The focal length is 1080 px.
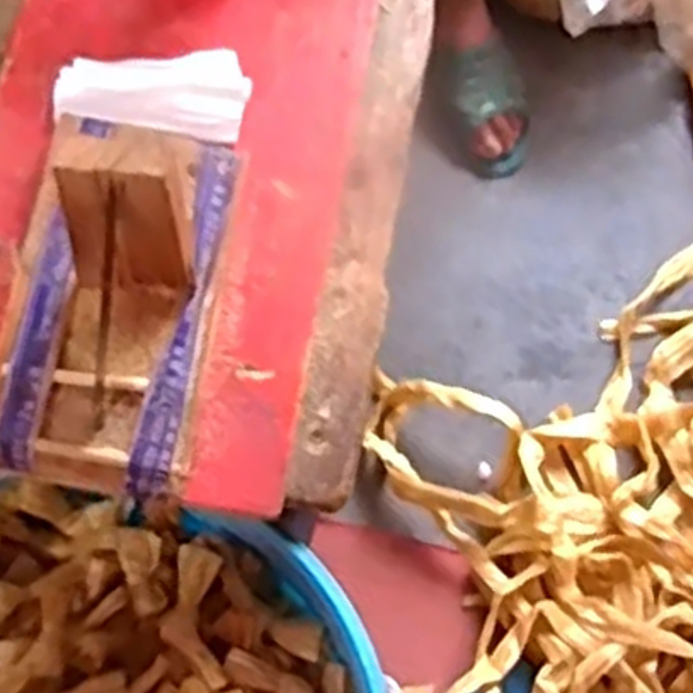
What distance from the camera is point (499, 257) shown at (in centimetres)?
98.8

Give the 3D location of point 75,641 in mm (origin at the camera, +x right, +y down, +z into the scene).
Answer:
(-134, 146, 531)

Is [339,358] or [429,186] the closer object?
[339,358]

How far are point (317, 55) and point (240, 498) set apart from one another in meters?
0.228

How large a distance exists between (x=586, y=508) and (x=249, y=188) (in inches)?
19.60

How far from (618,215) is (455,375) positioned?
9.17 inches

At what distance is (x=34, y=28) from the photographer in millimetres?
530

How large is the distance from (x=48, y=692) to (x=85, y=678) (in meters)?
0.019

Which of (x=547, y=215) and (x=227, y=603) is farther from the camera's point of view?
(x=547, y=215)

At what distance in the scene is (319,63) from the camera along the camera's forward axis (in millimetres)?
541

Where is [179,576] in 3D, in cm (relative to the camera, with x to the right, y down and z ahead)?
(-8.7, 12.0, 55.9)

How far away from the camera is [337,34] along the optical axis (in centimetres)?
54.8

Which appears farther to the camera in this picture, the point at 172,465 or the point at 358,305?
the point at 358,305

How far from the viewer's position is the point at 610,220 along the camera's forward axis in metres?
1.032

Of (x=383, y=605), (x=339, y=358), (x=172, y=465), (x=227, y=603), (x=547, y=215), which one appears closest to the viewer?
(x=172, y=465)

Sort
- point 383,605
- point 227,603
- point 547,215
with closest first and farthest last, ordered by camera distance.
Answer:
point 227,603 < point 383,605 < point 547,215

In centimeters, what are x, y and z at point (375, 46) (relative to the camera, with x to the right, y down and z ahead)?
(1.5, -15.2, 55.7)

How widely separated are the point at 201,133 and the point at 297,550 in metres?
0.209

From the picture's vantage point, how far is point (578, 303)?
3.258ft

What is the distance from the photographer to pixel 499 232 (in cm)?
99.6

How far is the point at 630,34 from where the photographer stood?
1.112 m

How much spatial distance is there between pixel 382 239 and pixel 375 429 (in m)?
0.424

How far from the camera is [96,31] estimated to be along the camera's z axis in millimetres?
535
